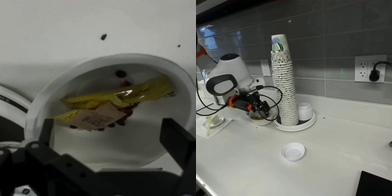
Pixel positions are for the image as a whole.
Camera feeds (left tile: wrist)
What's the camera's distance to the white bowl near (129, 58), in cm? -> 14.4 cm
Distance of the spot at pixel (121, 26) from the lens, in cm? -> 18.0 cm
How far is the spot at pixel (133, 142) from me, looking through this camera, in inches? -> 9.5 in
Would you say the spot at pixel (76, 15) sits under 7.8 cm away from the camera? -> no
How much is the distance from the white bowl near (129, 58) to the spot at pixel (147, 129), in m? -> 0.115 m
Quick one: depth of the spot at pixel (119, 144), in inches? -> 9.7 in
